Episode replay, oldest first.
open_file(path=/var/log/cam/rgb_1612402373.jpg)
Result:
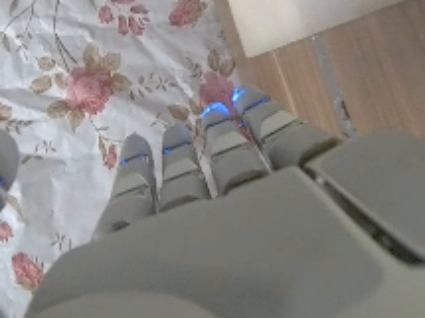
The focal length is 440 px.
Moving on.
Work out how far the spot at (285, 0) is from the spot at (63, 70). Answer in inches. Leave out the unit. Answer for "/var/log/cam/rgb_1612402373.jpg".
11.7
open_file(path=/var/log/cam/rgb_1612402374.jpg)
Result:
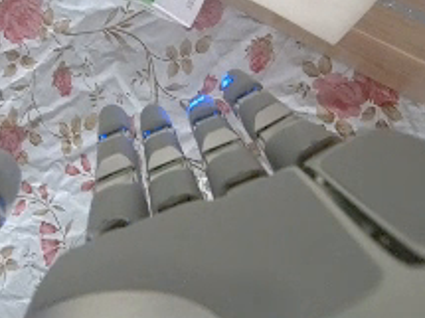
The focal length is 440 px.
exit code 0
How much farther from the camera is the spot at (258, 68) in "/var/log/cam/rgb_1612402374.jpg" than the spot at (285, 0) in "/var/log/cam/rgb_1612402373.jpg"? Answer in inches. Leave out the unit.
11.3
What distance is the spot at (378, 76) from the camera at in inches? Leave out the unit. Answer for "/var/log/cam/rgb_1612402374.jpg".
20.4
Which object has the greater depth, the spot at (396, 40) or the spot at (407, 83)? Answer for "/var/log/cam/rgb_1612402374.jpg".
spot at (407, 83)
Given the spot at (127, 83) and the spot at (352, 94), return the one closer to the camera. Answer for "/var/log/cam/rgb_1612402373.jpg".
spot at (352, 94)
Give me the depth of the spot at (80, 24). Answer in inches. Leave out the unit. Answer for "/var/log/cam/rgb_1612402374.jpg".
23.6
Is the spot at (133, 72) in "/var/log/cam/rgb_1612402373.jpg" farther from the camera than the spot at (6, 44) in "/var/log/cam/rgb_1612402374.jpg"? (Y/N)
N
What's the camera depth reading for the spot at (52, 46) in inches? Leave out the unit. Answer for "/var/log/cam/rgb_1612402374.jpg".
23.6
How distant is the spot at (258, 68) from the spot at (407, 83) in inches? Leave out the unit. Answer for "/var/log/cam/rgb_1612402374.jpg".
6.8
